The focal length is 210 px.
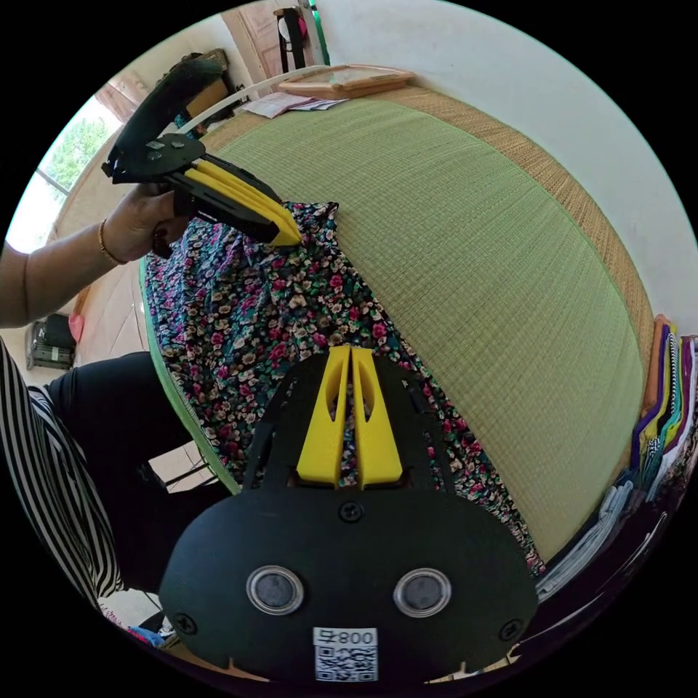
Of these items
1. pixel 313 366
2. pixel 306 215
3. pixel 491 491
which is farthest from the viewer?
pixel 306 215

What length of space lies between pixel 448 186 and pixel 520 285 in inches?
5.85

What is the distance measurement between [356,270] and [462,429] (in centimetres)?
17.2

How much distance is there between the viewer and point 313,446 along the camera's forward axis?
66 mm

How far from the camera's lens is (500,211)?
175 mm

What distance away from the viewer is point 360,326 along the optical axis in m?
0.171

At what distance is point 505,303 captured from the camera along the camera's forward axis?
0.166 m

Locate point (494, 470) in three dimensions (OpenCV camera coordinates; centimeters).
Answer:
(13.3, 10.8, 14.7)

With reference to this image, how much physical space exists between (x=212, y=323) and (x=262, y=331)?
0.058 metres

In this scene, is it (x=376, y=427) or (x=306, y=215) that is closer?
(x=376, y=427)

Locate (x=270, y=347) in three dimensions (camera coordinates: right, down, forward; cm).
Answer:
(-7.2, -0.6, 17.0)

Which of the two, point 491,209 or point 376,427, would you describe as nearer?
point 376,427

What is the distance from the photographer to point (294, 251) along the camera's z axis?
17.9cm

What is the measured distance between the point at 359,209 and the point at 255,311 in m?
0.154

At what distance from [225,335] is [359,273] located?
0.458 ft

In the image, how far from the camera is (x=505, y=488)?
142 millimetres

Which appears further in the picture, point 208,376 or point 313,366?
point 208,376

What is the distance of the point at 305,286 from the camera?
0.573 ft

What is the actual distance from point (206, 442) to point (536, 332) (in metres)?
0.349

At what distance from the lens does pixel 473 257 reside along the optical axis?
0.571 feet

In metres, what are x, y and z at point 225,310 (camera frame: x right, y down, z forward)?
(-0.124, -0.043, 0.175)

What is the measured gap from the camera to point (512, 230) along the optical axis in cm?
17.2

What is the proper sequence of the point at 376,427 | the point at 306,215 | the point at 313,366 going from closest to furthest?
the point at 376,427, the point at 313,366, the point at 306,215
